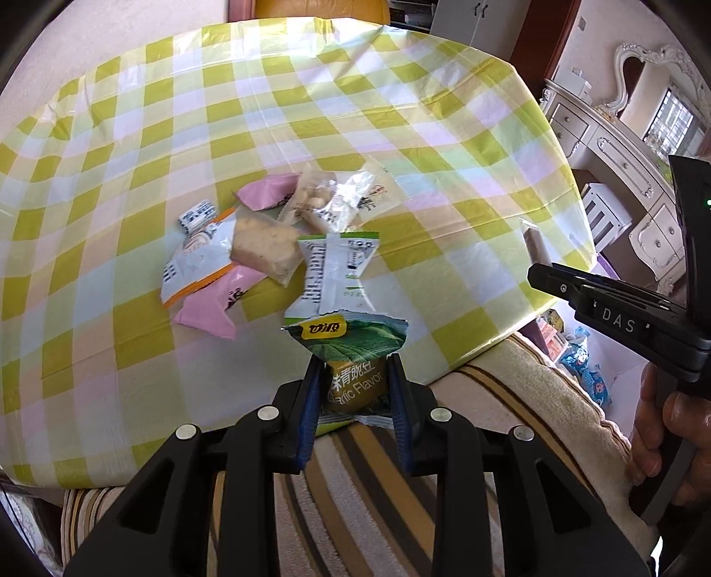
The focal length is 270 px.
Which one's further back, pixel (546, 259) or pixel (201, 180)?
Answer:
pixel (201, 180)
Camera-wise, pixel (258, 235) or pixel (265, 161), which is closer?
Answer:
pixel (258, 235)
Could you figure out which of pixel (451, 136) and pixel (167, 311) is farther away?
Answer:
pixel (451, 136)
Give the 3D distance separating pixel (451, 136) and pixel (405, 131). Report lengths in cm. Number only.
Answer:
7.6
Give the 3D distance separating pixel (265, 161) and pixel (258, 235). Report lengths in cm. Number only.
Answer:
13.3
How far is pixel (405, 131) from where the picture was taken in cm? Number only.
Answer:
34.2
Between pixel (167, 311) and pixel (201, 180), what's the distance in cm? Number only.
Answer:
15.8
